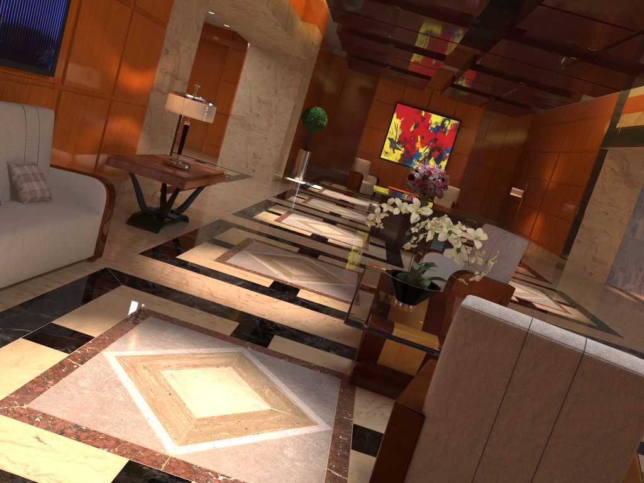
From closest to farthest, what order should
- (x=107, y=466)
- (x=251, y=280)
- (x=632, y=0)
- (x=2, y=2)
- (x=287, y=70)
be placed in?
(x=107, y=466) < (x=2, y=2) < (x=251, y=280) < (x=632, y=0) < (x=287, y=70)

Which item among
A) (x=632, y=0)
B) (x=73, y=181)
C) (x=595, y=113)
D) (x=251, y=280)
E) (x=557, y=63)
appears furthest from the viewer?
(x=595, y=113)

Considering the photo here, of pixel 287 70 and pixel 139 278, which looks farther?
pixel 287 70

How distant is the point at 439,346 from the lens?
8.72 feet

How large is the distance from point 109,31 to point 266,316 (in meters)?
2.66

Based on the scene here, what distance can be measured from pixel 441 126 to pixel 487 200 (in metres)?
3.75

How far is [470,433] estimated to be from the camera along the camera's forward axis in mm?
1638

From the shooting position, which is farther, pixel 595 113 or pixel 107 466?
pixel 595 113

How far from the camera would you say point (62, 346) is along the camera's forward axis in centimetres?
261

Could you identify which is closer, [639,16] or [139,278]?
[139,278]

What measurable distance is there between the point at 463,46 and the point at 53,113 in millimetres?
10930

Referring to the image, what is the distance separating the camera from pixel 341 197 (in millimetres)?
13388

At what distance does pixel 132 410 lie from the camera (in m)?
2.27

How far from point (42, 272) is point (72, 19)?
6.29 ft

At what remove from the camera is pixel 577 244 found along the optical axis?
11.9m

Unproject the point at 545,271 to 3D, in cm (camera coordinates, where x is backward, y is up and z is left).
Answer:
(-1111, -104, -446)

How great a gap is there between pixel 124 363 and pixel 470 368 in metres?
1.71

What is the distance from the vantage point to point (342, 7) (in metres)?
8.73

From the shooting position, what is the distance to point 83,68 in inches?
170

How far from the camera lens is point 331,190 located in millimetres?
14371

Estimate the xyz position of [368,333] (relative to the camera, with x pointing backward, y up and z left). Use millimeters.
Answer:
(-3093, -635, -257)

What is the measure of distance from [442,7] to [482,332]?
22.2 feet

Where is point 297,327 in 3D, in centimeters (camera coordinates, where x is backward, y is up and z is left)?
(-378, -74, 16)
